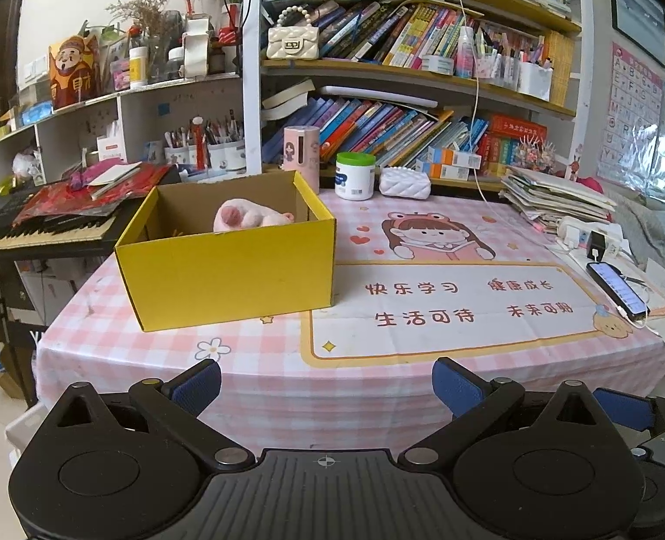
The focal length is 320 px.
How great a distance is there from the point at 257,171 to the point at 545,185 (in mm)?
703

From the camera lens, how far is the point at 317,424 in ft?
1.10

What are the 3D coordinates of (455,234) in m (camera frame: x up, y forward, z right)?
(0.071, 0.610, 0.243)

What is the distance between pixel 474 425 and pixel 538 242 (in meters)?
0.70

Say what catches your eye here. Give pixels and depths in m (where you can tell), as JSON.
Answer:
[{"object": "pink checked table", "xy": [122, 343], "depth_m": 0.319}, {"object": "keyboard", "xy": [35, 230]}, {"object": "yellow box", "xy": [227, 265], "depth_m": 0.328}, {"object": "pink soft toy", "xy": [240, 215], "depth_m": 0.370}]

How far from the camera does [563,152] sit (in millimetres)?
790

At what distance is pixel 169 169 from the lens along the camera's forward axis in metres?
0.75

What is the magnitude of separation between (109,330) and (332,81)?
2.579ft

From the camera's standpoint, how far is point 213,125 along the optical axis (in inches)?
35.21

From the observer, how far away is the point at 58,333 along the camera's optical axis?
0.32m

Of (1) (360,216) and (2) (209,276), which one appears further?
(1) (360,216)

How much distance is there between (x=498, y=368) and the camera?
320 mm

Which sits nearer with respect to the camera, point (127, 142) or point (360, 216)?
point (360, 216)

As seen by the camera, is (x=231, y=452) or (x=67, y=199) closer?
(x=231, y=452)

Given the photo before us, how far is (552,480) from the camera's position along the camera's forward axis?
43mm

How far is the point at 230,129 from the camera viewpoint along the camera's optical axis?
907 millimetres

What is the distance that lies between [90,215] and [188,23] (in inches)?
18.86

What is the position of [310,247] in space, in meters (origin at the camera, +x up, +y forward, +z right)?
(0.024, 0.348, -0.024)
